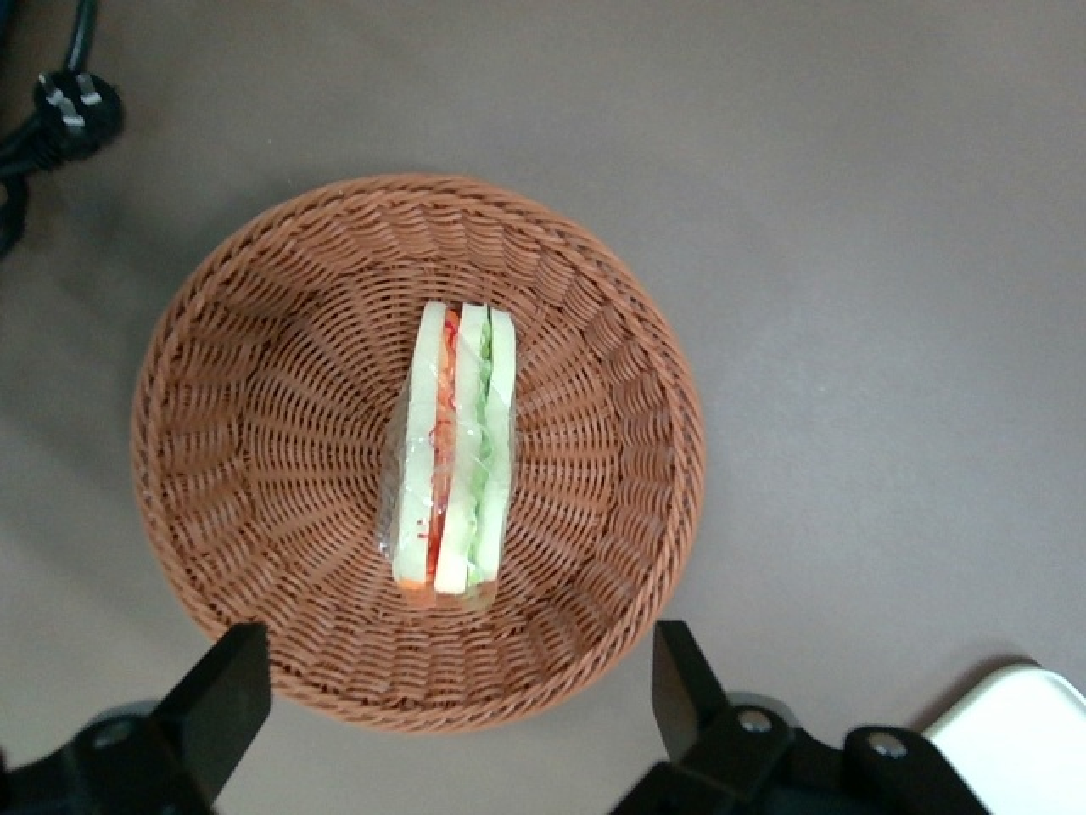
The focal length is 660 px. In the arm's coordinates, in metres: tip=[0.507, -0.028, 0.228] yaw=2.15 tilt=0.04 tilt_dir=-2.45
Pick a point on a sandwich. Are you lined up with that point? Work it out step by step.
Sandwich: at (450, 510)
Spot straight below the gripper: (526, 462)
Gap right in the picture ≈ -0.029 m
Gap up in the picture ≈ -0.002 m
Picture right, in the arm's axes = (cos(yaw), sin(yaw)) = (cos(2.15), sin(2.15)) = (-0.547, 0.837)
Picture up, in the arm's axes = (-sin(yaw), cos(yaw)) = (-0.837, -0.547)
Move = gap right × picture right + gap up × picture up = -0.029 × (-0.547, 0.837) + (-0.002) × (-0.837, -0.547) = (0.018, -0.023) m
Target = tip + move = (0.507, -0.028) + (0.018, -0.023) = (0.525, -0.051) m
Distance to move = √(0.018² + (-0.023)²) = 0.029 m
Lined up (within 0.02 m)? 0.029 ≥ 0.02, so no
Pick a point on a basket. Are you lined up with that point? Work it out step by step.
Basket: at (274, 374)
Spot straight below the gripper: (526, 462)
Gap right in the picture ≈ -0.140 m
Gap up in the picture ≈ 0.051 m
Picture right, in the arm's axes = (cos(yaw), sin(yaw)) = (cos(2.15), sin(2.15)) = (-0.547, 0.837)
Picture up, in the arm's axes = (-sin(yaw), cos(yaw)) = (-0.837, -0.547)
Move = gap right × picture right + gap up × picture up = -0.140 × (-0.547, 0.837) + 0.051 × (-0.837, -0.547) = (0.034, -0.145) m
Target = tip + move = (0.507, -0.028) + (0.034, -0.145) = (0.541, -0.173) m
Distance to move = √(0.034² + (-0.145)²) = 0.149 m
Lined up (within 0.02 m)? 0.149 ≥ 0.02, so no
